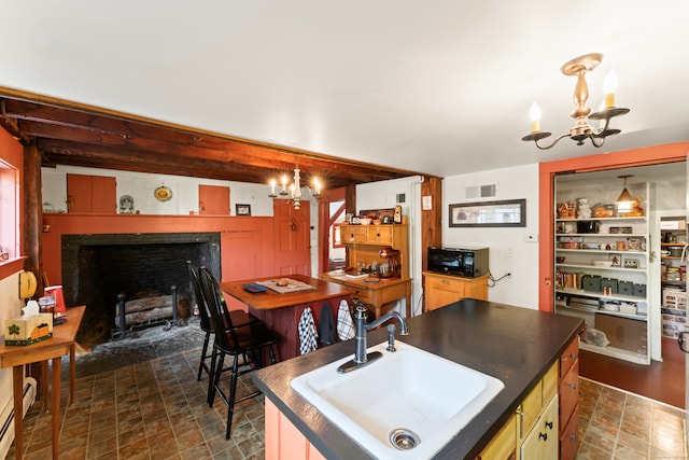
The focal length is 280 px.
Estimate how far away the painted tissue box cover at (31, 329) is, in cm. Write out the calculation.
Edge pixels: (4, 333), (53, 325)
Physical size ≈ 27.6 cm
Apparent size = √((53 - 4)² + (333 - 325)²) = 50 px
Distance from the camera = focal length · physical size / apparent size = 280 · 27.6 / 50 = 154.6 cm
